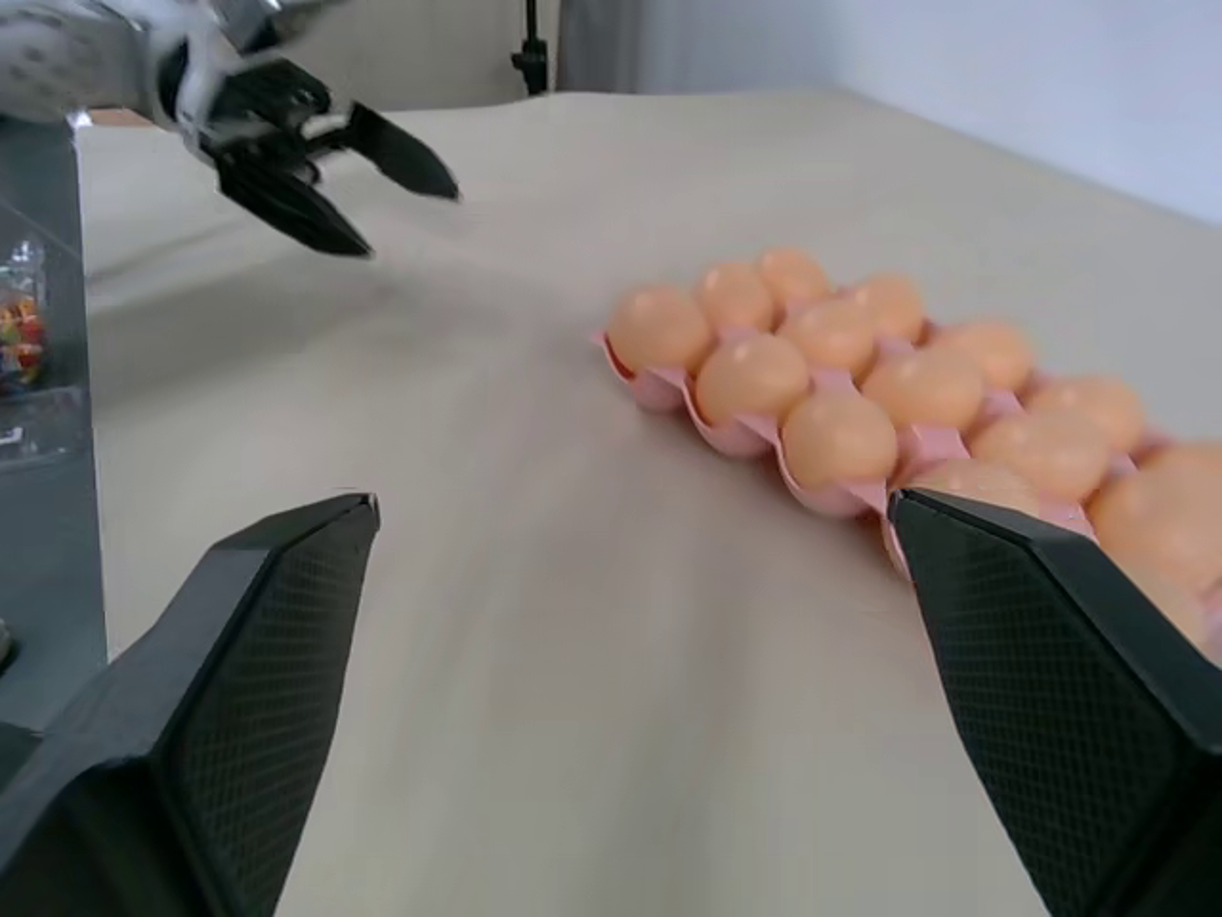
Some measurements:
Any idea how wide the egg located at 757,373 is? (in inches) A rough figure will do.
1 inch
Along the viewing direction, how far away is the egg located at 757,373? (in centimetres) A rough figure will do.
28 centimetres
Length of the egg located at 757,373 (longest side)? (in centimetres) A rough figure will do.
4 centimetres
